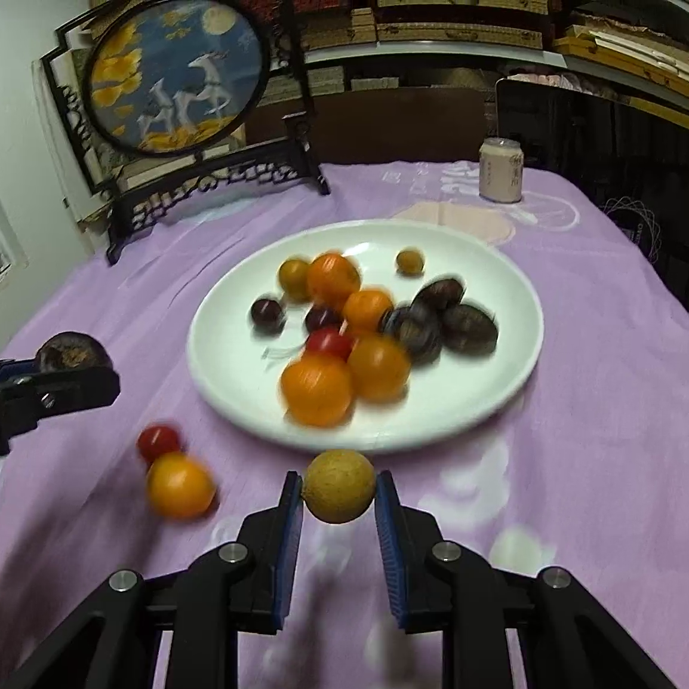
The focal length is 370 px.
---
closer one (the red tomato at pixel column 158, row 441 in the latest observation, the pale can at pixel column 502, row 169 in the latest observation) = The red tomato
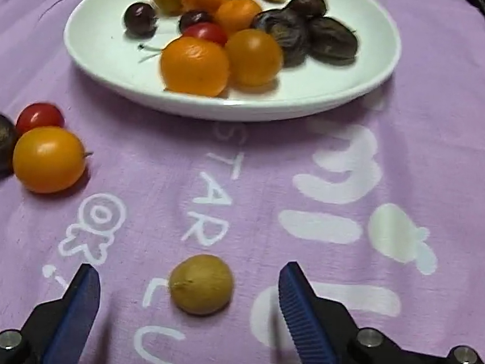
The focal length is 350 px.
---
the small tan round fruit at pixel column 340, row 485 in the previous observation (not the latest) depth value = 0.109 m
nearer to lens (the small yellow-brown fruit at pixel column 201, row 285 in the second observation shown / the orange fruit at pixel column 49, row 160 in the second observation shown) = The small yellow-brown fruit
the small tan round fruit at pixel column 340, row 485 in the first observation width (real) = 0.023 m
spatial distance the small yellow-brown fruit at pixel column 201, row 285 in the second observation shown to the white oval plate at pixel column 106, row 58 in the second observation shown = 0.184 m
